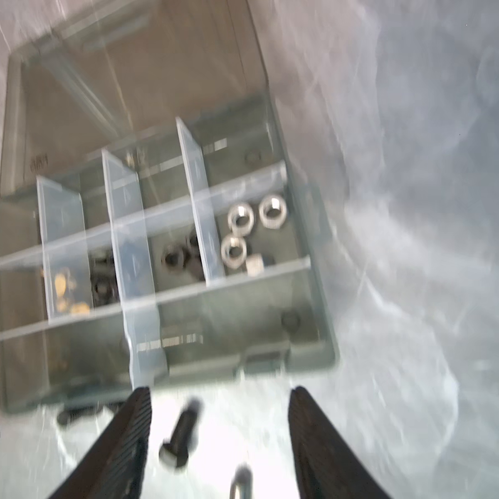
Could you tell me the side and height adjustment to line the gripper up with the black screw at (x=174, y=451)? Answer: Correction is 1.4 inches to the left and 6.5 inches down.
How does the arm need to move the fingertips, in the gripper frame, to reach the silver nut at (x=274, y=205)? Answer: The move is 2.0 inches to the right, 0.1 inches up and 6.8 inches forward.
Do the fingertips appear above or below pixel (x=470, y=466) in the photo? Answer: In the photo, the fingertips are above pixel (x=470, y=466).
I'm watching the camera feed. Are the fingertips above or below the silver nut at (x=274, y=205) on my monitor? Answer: The fingertips appear below the silver nut at (x=274, y=205) in the image.
